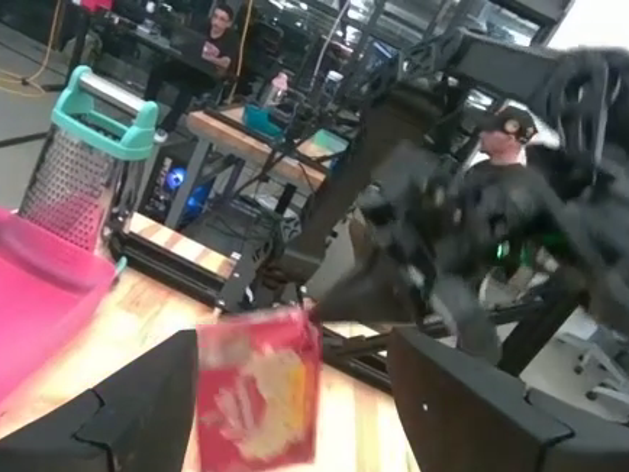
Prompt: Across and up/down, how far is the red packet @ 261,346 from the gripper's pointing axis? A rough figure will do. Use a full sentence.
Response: The sideways and vertical offset from the gripper's axis to the red packet @ 261,346 is 1 centimetre to the left and 12 centimetres down.

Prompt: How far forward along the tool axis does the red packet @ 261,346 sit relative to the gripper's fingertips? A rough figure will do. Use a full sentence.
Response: The fingertips would draw even with the red packet @ 261,346 after a forward move of 21 centimetres.

